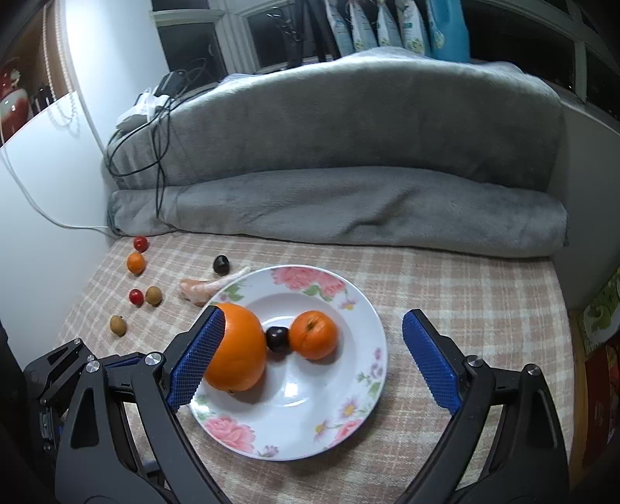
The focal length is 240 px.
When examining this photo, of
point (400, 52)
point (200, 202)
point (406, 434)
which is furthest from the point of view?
point (200, 202)

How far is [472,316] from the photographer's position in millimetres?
184

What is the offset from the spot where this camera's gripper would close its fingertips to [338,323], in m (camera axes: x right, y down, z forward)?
(0.022, 0.031, 0.068)

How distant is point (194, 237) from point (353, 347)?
1.011ft

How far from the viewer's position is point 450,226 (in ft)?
0.730

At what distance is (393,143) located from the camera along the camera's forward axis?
23.4 cm

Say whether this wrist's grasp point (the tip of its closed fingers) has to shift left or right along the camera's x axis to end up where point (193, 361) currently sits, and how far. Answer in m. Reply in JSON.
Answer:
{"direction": "left", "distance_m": 0.046}

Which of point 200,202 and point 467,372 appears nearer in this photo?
point 467,372

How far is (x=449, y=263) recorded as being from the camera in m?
0.233

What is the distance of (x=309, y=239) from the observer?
294mm

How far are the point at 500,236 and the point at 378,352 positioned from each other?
0.183 m

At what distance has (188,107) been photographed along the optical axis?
26.7cm

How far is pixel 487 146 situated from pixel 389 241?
16.2 centimetres

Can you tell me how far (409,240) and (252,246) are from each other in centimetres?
20.0

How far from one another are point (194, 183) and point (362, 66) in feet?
1.055

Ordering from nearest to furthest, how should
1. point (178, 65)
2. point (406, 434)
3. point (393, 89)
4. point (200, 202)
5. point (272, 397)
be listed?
point (406, 434) < point (272, 397) < point (393, 89) < point (200, 202) < point (178, 65)

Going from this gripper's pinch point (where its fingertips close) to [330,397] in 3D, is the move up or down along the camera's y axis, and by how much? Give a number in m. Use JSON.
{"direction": "down", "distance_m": 0.081}

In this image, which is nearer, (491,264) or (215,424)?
(215,424)

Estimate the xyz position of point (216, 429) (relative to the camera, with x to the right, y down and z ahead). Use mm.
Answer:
(-73, 143, 132)

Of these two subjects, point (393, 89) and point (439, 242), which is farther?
point (439, 242)

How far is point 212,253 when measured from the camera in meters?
0.325

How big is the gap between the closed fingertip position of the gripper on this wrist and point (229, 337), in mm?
72

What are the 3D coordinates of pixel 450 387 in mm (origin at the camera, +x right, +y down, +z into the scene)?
(47, 48, 60)

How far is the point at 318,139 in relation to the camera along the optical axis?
0.850ft

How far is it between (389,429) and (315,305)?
130 mm

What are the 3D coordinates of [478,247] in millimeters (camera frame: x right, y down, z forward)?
(183, 3, 216)

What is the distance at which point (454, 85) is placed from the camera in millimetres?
163
